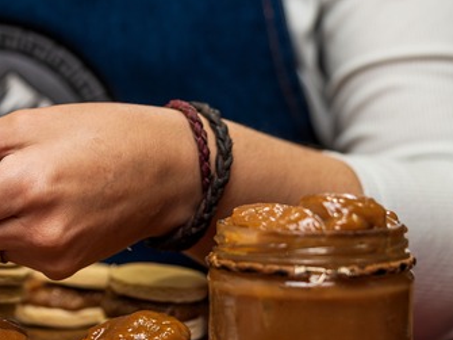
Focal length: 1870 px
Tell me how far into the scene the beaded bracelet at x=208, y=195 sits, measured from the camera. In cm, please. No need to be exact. 85 centimeters
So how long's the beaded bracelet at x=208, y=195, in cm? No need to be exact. 6 centimeters
